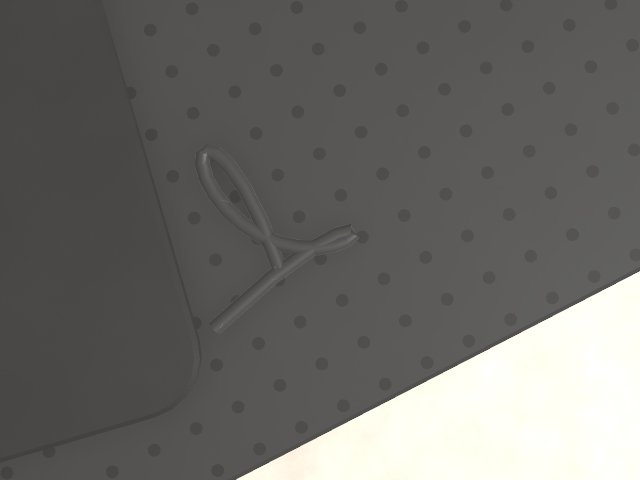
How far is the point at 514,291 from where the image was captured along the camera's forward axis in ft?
1.201

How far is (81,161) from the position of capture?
357 millimetres

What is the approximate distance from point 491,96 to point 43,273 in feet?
0.654

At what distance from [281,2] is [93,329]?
157 millimetres

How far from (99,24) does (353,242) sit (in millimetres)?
137

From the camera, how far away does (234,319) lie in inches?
14.23

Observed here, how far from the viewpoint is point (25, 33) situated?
0.357 m

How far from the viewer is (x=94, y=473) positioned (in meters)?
0.365

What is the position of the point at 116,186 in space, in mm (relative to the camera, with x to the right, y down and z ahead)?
(-83, -22, 357)

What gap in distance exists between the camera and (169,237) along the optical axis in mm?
362

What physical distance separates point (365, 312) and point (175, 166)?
10.1cm

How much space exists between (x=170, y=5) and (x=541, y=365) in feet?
3.082

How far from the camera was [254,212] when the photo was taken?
360 mm

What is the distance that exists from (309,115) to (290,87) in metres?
0.014

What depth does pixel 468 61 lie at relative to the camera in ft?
1.205

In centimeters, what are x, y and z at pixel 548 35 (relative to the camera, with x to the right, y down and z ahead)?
(9.6, -8.6, 36.7)

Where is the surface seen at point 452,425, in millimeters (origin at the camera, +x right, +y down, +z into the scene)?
(180, 253, 1189)

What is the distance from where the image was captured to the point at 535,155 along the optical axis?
36.7cm
